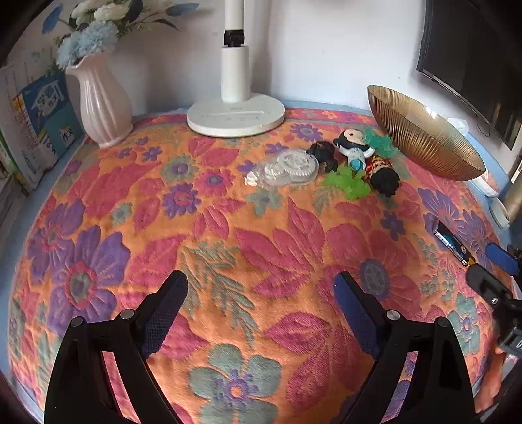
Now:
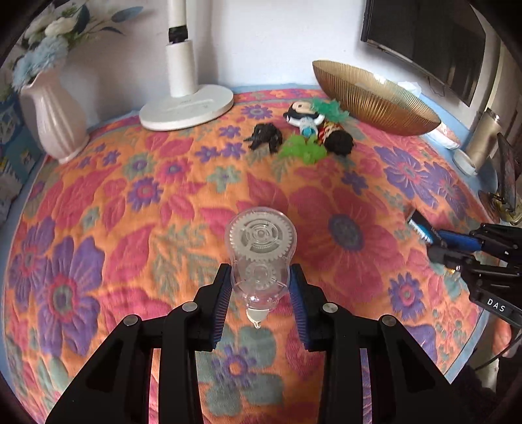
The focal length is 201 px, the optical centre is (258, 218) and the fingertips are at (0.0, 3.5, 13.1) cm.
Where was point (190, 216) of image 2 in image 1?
[224, 234]
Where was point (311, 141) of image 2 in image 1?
[358, 176]
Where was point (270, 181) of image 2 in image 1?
[310, 212]
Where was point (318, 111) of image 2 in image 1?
[369, 143]
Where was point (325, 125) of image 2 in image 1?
[373, 159]
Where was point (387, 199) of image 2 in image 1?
[420, 248]
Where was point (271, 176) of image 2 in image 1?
[312, 207]
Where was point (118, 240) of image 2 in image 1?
[146, 243]
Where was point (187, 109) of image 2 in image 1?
[236, 117]
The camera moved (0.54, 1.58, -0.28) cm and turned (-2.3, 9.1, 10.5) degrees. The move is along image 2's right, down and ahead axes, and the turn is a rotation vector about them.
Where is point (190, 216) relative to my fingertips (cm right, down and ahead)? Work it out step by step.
Same point in image 1: (224, 234)
Lens distortion: small
Corrected for the turn = (224, 234) rotated by (2.3, -9.1, -10.5) degrees = (193, 236)
Shift in y = 236 - 216 = 20 px
Pixels from centre = 236 - 218 = 18 px
Depth = (focal length * move down - pixels from centre * move ahead) / shift = (201 * 1.58 - 18 * (-0.28)) / 20 = (317.58 - (-5.04)) / 20 = 322.62 / 20 = 16.1 cm
Right of the camera ≈ -5.7 cm
Down from the camera ≈ -0.2 cm
From the fingertips = (right, down, depth) - fingertips = (-5.7, -0.2, 16.1) - (0.0, 3.5, 13.1) = (-5.7, -3.7, 3.0) cm
Is that point where the fingertips would close? no
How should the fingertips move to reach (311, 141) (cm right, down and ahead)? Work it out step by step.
Same point in image 1: (358, 176)
Lens distortion: large, but it has little effect on this depth
Corrected for the turn = (358, 176) rotated by (2.3, -9.1, -10.5) degrees = (312, 156)
Shift in y = 156 - 141 = 15 px
Pixels from centre = 156 - 218 = -62 px
Depth = (focal length * move down - pixels from centre * move ahead) / shift = (201 * 1.58 - (-62) * (-0.28)) / 15 = (317.58 - 17.36) / 15 = 300.22 / 15 = 20.0 cm
Right of the camera ≈ 5.7 cm
Down from the camera ≈ -8.3 cm
From the fingertips = (right, down, depth) - fingertips = (5.7, -8.3, 20.0) - (0.0, 3.5, 13.1) = (5.7, -11.8, 6.9) cm
Is that point where the fingertips would close? no
